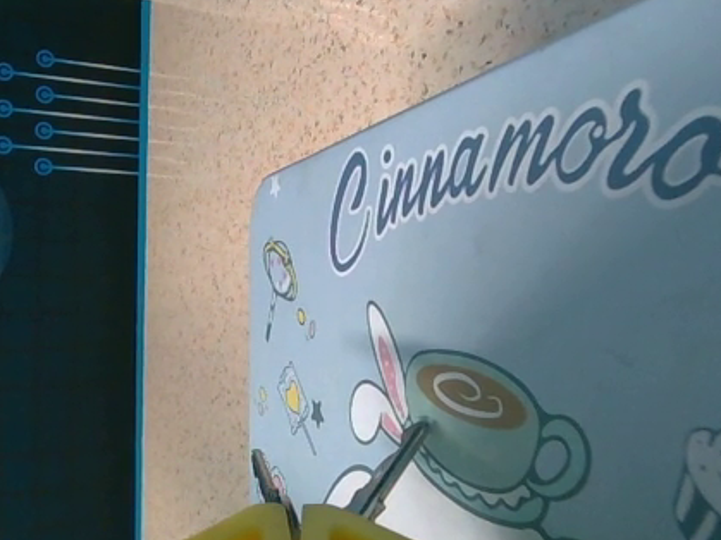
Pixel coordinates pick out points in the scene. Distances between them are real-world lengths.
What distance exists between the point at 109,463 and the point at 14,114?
373mm

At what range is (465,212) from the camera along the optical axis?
0.10 m

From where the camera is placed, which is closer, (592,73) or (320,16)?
(592,73)

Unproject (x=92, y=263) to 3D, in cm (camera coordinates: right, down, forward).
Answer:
(-28.0, -0.7, 67.9)

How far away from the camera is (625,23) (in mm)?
83

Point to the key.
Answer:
(393, 473)

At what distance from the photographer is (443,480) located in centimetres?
10.8

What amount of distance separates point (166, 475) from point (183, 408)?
0.08 metres

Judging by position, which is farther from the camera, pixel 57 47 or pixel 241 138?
pixel 57 47

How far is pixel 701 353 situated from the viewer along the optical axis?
7.3cm

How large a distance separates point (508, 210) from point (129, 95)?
0.68 m

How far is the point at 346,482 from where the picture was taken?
13.0 cm

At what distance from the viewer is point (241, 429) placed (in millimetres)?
394

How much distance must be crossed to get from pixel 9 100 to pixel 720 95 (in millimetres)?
701

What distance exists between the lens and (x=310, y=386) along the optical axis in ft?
0.47

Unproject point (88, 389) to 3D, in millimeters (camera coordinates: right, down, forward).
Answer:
(-284, 125, 675)

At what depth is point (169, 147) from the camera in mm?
559

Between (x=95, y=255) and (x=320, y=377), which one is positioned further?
(x=95, y=255)
